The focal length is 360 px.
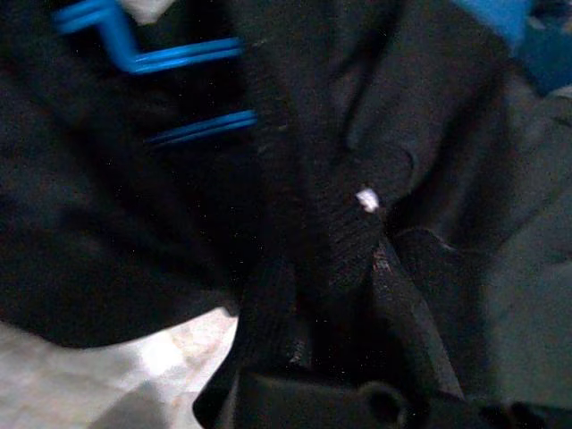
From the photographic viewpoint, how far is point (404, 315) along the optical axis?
2.40 inches

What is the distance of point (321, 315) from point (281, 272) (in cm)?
1.1

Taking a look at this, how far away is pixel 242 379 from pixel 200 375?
750mm

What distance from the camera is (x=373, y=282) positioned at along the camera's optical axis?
0.210 feet

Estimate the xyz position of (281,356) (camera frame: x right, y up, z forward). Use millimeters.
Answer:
(-1, -24, 57)

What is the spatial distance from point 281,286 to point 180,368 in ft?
2.45

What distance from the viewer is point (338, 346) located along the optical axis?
0.212 ft

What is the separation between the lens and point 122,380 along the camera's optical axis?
678 millimetres

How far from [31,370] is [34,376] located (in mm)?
13

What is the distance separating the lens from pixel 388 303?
2.44 inches

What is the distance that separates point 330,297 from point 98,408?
2.480 ft

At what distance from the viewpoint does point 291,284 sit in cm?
6.3

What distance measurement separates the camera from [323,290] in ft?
0.22

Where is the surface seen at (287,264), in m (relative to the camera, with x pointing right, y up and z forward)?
(0.000, -0.010, 0.065)

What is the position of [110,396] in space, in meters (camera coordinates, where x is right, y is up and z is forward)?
(-0.322, -0.347, 0.658)

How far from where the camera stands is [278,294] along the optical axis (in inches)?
2.42

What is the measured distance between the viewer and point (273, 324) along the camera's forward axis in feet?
0.19

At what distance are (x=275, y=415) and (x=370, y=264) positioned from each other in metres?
0.03
